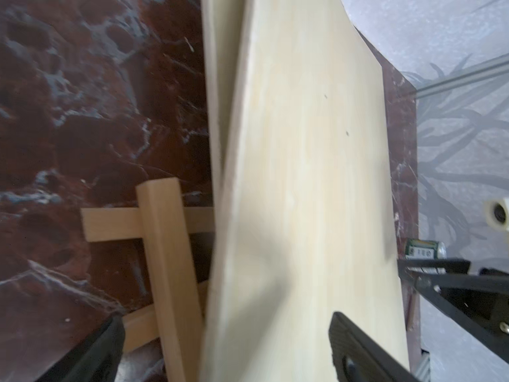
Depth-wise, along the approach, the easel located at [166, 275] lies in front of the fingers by 3.8cm.
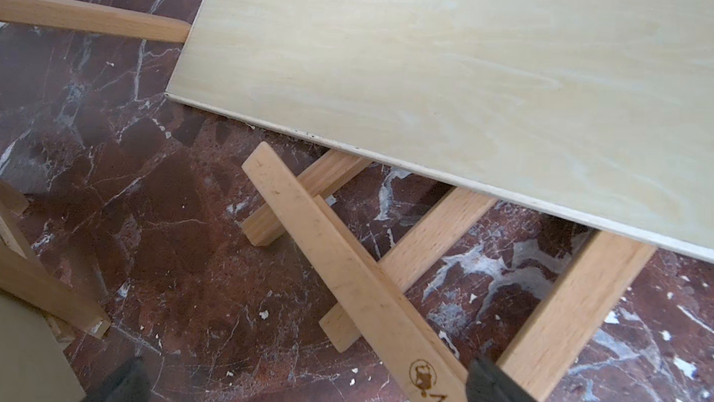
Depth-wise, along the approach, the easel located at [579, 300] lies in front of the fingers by 4.6cm.
